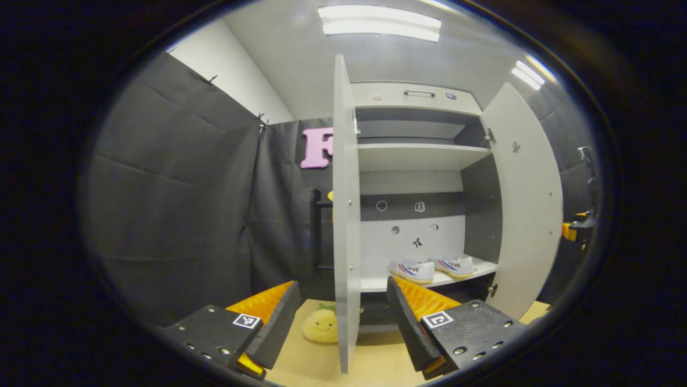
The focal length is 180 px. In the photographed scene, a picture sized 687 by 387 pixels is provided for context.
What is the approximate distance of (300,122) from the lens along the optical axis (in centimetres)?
123.8

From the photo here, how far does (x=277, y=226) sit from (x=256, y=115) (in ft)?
3.352

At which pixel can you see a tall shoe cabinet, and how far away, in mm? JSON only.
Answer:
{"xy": [418, 160], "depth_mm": 602}

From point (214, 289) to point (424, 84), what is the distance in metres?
1.462

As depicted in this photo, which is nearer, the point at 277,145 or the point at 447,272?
the point at 447,272

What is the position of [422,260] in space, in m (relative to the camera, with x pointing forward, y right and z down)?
(0.672, 0.365, 0.342)

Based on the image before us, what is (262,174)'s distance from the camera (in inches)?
43.69

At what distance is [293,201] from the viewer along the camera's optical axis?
1076mm

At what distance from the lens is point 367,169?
0.724m

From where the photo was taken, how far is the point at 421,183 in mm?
718

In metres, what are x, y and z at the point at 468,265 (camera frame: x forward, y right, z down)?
(0.345, 0.351, 0.224)

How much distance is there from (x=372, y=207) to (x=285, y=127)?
3.349ft

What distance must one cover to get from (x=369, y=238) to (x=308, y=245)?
1.478 feet

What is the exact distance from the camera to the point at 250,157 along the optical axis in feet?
3.539

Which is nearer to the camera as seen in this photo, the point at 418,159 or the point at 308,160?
the point at 418,159

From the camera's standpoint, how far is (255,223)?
101.1 cm

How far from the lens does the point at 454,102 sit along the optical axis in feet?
1.491

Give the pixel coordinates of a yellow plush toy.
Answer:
(321, 325)

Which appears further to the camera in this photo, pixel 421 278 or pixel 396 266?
pixel 396 266
